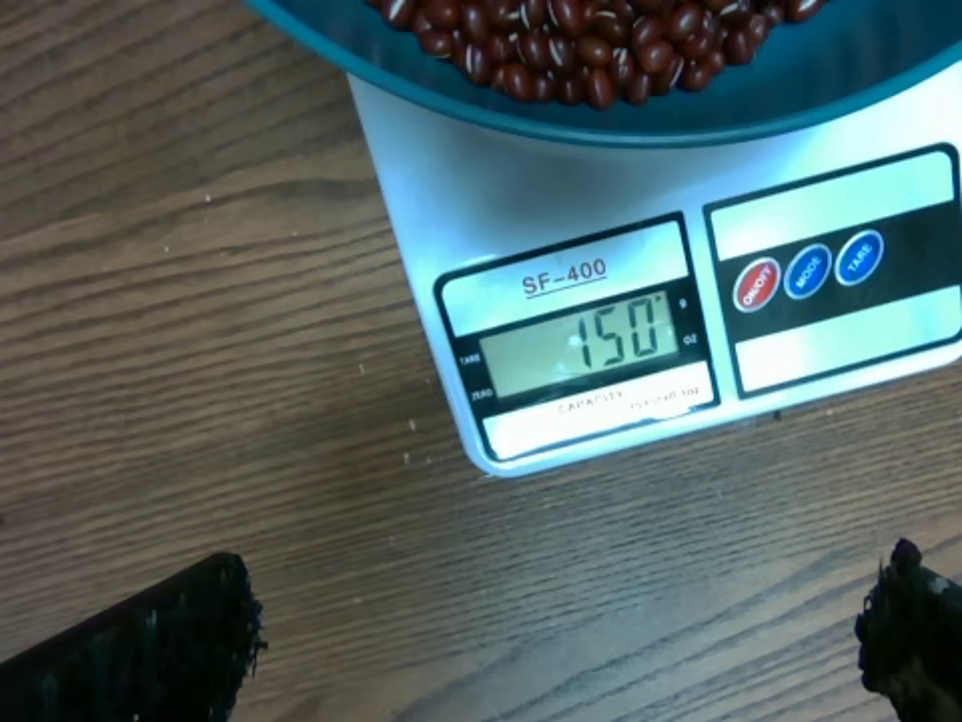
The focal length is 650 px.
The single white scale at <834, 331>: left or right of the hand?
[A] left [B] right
B
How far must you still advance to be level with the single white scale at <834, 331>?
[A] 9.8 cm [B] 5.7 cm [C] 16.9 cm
A
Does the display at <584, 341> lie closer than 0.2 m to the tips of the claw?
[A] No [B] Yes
B
